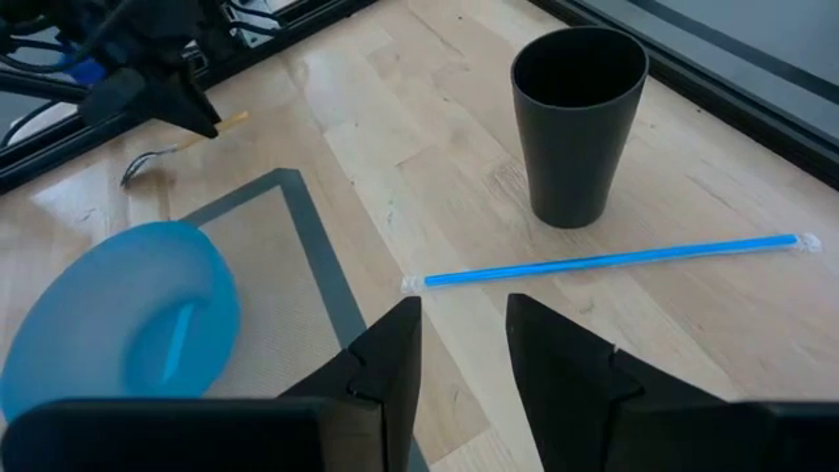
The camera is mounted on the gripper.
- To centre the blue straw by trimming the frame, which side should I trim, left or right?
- Left
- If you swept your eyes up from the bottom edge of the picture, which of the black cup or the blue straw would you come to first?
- The blue straw
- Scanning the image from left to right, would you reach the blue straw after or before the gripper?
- After
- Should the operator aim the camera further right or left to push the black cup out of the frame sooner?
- Left
